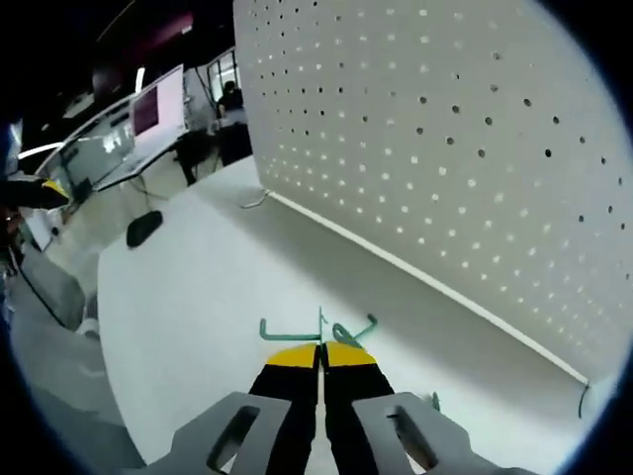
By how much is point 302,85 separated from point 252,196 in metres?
0.231

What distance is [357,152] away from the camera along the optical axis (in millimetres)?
188

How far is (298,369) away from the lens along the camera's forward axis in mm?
75

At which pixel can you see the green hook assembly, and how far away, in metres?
(298, 337), 0.181 metres

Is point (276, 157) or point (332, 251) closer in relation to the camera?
point (332, 251)

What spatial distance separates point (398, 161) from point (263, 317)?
0.639 ft

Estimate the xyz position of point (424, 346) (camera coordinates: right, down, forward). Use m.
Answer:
(0.098, 0.096, 0.163)

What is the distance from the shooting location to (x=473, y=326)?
16.7 cm

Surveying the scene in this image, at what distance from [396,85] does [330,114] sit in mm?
77

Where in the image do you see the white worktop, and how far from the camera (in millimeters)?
(198, 287), 226 millimeters

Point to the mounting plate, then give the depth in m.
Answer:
(445, 148), 0.126 m

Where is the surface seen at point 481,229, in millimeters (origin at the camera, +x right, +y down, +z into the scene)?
(135, -13, 138)

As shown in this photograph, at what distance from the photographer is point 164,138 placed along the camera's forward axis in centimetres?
46.2

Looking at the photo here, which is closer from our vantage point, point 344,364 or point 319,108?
point 344,364

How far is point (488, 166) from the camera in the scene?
108mm

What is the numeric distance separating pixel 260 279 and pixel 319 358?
0.155 meters

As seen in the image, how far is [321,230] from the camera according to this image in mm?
286

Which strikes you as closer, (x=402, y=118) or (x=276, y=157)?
(x=402, y=118)

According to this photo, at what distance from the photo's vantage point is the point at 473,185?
12.5 centimetres

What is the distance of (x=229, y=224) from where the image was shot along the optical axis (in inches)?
12.27
